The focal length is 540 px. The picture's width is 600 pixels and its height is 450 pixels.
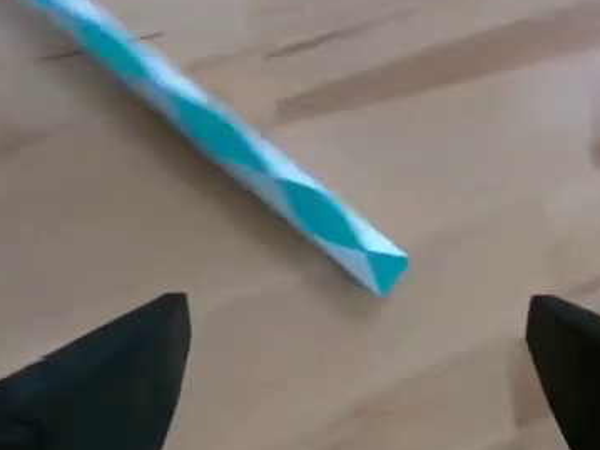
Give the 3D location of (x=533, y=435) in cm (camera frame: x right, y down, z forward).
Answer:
(9.5, 8.6, 21.5)

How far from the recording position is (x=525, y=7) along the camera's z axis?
0.549 ft

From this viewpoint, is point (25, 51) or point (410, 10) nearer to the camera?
point (25, 51)

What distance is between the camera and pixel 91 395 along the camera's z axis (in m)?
0.070

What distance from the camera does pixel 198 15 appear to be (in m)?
0.134

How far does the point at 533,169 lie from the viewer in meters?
0.184

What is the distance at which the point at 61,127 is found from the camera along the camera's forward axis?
128 mm

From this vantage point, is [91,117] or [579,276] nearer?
[91,117]

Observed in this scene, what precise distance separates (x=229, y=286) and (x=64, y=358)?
0.077 meters

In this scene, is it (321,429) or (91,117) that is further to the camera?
(321,429)

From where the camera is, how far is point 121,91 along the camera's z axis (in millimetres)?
131

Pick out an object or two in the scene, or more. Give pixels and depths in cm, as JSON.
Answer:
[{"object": "teal-handled utensil", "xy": [214, 122], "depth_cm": 13.7}]

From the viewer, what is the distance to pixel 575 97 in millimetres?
184

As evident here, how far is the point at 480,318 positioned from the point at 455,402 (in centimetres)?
3.3

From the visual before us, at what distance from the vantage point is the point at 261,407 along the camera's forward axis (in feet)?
0.541

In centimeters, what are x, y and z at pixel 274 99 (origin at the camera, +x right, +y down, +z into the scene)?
(-0.7, -3.3, 14.5)

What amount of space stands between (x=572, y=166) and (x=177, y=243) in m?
0.140

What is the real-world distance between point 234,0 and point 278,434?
12.6 cm
